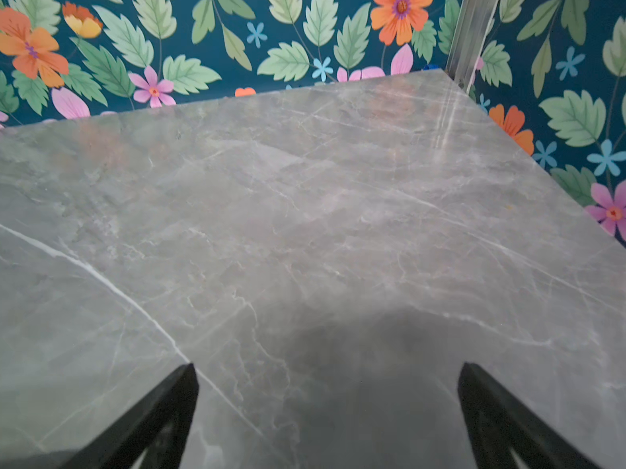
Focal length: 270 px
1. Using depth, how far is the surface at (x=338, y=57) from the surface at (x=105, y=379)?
436 mm.
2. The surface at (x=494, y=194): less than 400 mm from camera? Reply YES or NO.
YES.
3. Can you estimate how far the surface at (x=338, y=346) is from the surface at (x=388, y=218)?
109 mm.
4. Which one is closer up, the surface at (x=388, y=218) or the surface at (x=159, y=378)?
The surface at (x=159, y=378).
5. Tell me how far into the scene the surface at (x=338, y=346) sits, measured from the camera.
169 mm.
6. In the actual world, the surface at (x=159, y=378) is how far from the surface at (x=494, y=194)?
286 mm.
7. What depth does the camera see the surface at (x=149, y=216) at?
254 mm.
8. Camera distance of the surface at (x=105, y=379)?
172 mm.
